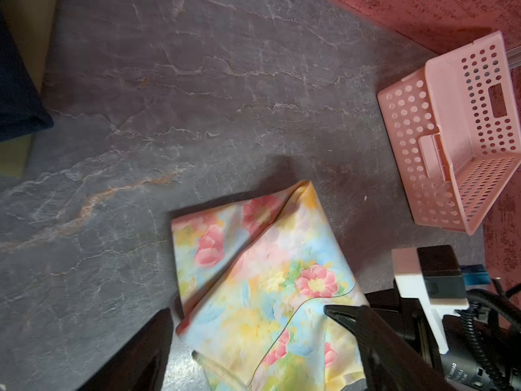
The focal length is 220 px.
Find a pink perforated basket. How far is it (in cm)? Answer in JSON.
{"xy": [454, 136], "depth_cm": 49.6}
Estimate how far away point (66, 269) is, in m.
0.174
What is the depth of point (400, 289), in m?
0.189
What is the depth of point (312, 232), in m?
0.226
